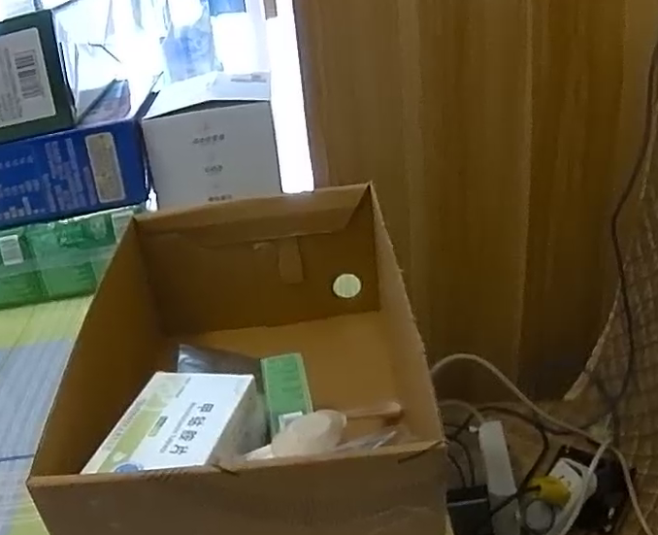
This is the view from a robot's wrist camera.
Looking at this photo, what's the depth of point (374, 206)? Use a full sentence.
The z-distance from the camera to point (374, 206) is 59.5 cm.
Which is the closer of the two, point (169, 3) or point (0, 296)? Use a full sentence.
When point (169, 3) and point (0, 296) are compared by distance to the camera, the closer is point (0, 296).
Does point (114, 152) lie farther from the camera than point (308, 459)? (yes/no)
yes
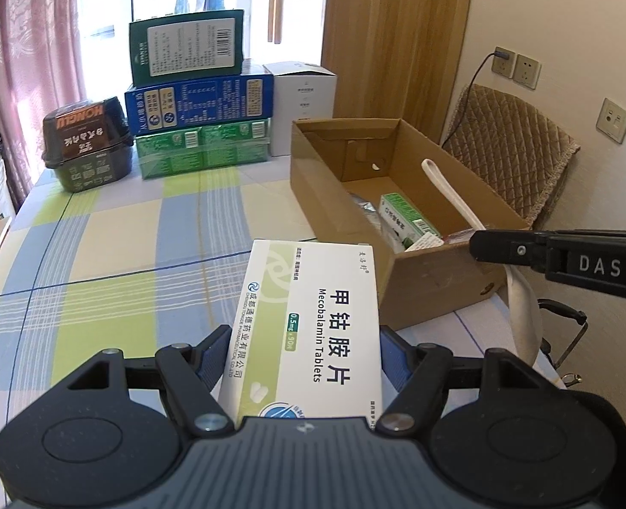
Looking at this photo, what's the depth of point (107, 39)? Use a full sentence.
The z-distance from the camera to point (107, 39) is 106.8 cm.
Which is the closer of the two, point (171, 375) or point (276, 51)? Use a full sentence.
When point (171, 375) and point (276, 51) are compared by distance to the camera, the closer is point (171, 375).
Does point (556, 201) lie farther from the camera than point (184, 386)? (yes/no)
yes
